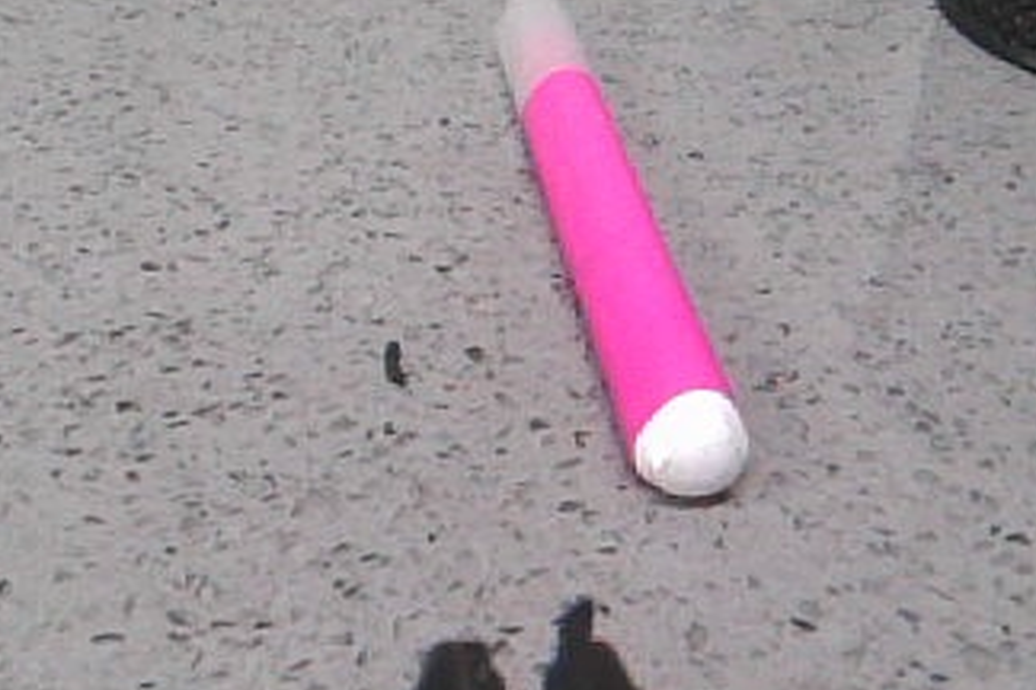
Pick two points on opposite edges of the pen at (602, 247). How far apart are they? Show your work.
True size ≈ 1.5 cm
Opposite edges: (564, 261), (658, 229)
Size in the image = √((658 − 564)² + (261 − 229)²) = 99 px
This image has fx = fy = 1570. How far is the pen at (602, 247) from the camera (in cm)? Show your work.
Distance from the camera = focal length × true size / size in the image = 1570 × 1.5 / 99 = 23.8 cm
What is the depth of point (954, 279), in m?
0.249
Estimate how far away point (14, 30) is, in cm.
30.7
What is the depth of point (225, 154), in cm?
27.1
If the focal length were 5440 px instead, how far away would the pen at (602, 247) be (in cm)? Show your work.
Distance from the camera = focal length × true size / size in the image = 5440 × 1.5 / 99 = 82.4 cm
